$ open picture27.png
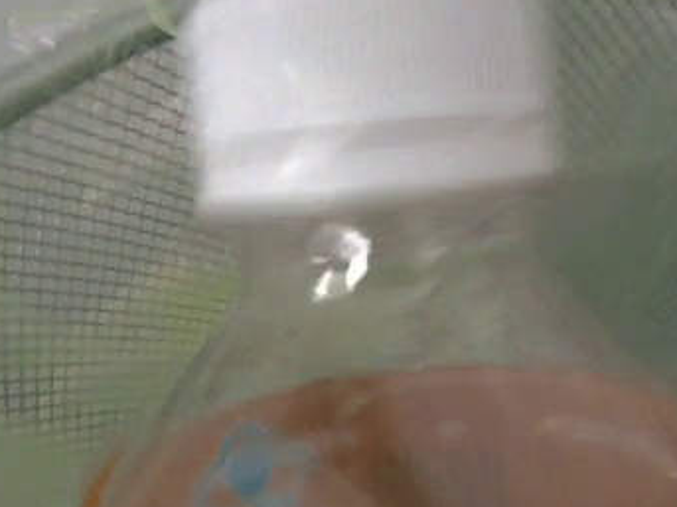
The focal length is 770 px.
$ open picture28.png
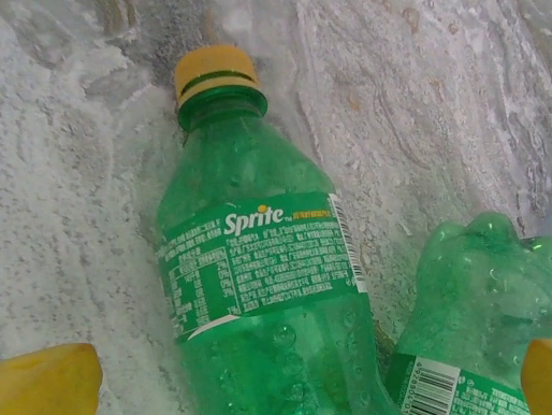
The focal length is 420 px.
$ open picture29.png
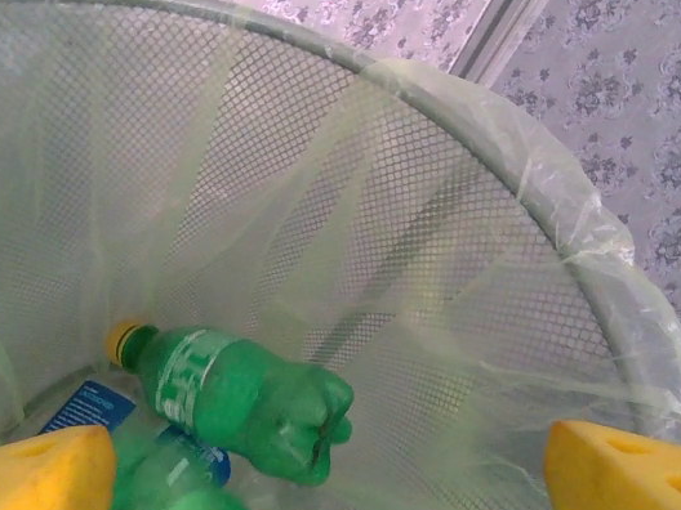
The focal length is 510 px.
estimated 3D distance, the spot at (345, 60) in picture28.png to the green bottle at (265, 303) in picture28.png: 5.7 inches
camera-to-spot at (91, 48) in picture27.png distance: 5.6 inches
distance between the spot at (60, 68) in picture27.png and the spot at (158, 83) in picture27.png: 0.7 inches
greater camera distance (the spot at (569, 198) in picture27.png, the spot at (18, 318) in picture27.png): The spot at (569, 198) in picture27.png
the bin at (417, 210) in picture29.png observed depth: 8.6 inches
